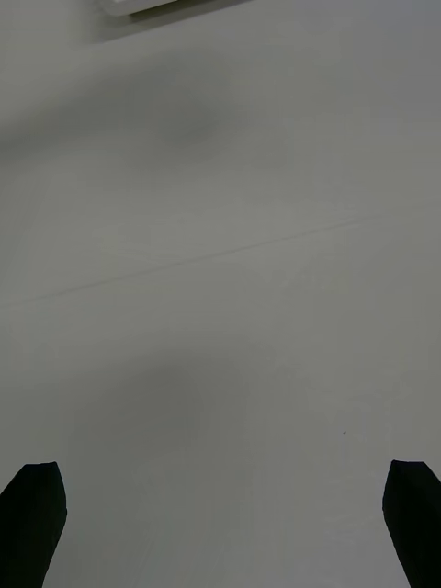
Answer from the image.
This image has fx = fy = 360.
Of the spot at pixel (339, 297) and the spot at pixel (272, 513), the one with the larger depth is the spot at pixel (339, 297).
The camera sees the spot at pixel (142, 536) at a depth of 30.4 centimetres.
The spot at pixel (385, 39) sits 50.4 centimetres from the camera.
